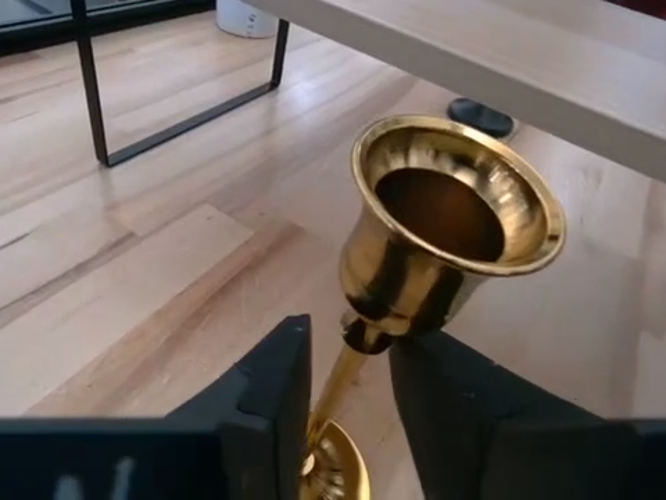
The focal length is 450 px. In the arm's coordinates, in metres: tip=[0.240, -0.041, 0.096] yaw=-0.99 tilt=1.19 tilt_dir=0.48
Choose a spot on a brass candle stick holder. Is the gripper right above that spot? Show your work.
Brass candle stick holder: pixel (461, 222)
Where the gripper would land: (353, 332)
Offset right in the image ≈ 0.008 m
Offset up in the image ≈ -0.002 m
Image right, in the arm's axes = (cos(yaw), sin(yaw)) = (cos(-0.99), sin(-0.99)) = (0.549, -0.836)
Image up, in the arm's axes = (-sin(yaw), cos(yaw)) = (0.836, 0.549)
Move = offset right * image right + offset up * image up = 0.008 * (0.549, -0.836) + (-0.002) * (0.836, 0.549) = (0.003, -0.008) m
Target = tip + move = (0.240, -0.041) + (0.003, -0.008) = (0.243, -0.049) m
Distance to move = sqrt(0.003^2 + (-0.008)^2) = 0.009 m
Lined up (within 0.02 m)? 0.009 < 0.02, so yes
